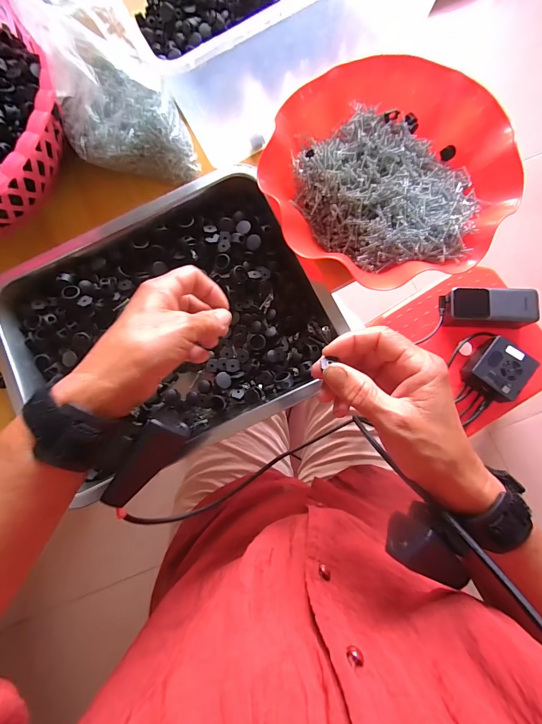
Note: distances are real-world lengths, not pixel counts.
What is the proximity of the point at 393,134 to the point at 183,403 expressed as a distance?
33.5cm

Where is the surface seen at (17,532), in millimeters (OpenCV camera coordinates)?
(-141, 95, 188)

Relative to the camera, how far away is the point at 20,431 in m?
0.193

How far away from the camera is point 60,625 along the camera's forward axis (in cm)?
84.1

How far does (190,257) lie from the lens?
13.78 inches

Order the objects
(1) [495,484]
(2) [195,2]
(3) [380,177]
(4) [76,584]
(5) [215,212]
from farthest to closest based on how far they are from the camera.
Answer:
(4) [76,584], (2) [195,2], (5) [215,212], (3) [380,177], (1) [495,484]

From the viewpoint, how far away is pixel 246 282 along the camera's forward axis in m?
0.345

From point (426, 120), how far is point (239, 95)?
21.5 centimetres

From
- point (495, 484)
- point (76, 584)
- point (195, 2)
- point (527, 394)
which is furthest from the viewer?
point (76, 584)

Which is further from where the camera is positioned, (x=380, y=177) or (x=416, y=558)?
(x=380, y=177)

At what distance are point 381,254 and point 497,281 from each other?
15.47 inches

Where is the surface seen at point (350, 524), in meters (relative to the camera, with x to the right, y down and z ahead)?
(0.082, 0.169, 0.351)

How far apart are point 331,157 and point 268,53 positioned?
17.9cm

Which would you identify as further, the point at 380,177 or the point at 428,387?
the point at 380,177

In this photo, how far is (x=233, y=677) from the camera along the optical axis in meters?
0.171

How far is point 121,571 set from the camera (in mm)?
958

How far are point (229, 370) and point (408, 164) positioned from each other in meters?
0.265

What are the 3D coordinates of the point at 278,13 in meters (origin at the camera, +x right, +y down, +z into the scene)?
(0.006, -0.255, 0.248)

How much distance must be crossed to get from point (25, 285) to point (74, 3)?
262 mm

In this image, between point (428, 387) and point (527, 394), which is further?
point (527, 394)

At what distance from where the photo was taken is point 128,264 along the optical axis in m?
0.355

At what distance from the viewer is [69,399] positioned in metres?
0.196

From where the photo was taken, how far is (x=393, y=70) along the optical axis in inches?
12.78
